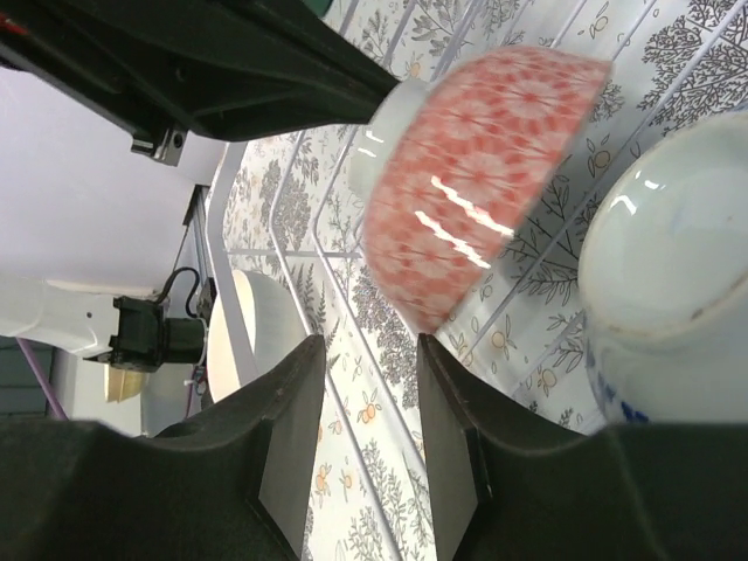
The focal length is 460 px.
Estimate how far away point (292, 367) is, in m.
0.112
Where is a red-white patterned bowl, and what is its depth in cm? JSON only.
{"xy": [476, 157], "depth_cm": 12.5}
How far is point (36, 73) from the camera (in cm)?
13.5
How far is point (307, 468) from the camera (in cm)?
11.2
